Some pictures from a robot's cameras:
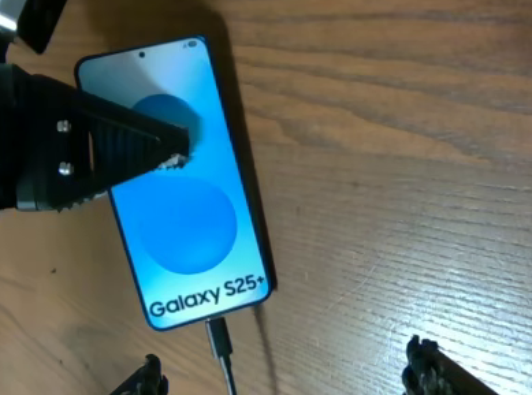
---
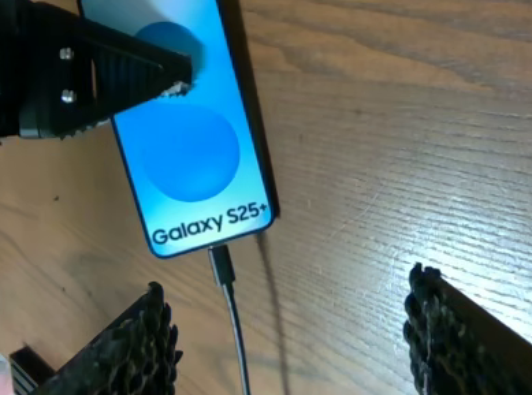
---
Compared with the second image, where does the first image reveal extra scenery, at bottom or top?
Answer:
top
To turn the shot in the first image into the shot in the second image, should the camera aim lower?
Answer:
yes
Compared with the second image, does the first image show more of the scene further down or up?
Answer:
up
